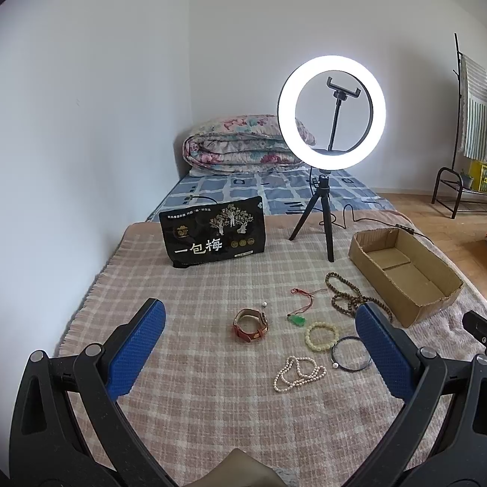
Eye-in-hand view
If a gripper carried one of them right in front of its camera, which would leave more of the scene visible, the black snack bag at pixel (202, 234) or the brown leather watch at pixel (262, 328)?

the brown leather watch

Which of the brown leather watch at pixel (262, 328) or the black snack bag at pixel (202, 234) would be the wrong answer to 'which is bigger in real life?'

the brown leather watch

